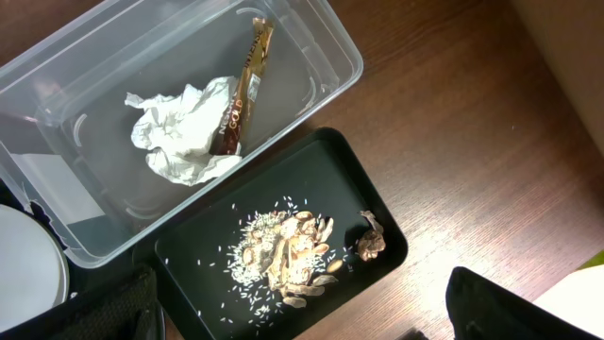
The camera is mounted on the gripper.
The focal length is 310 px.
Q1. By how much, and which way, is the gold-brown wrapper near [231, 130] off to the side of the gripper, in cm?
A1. 7.5 left

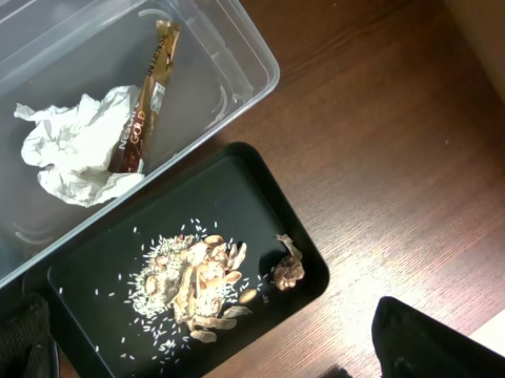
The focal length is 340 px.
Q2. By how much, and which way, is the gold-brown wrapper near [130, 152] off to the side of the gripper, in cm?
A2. 7.7 left

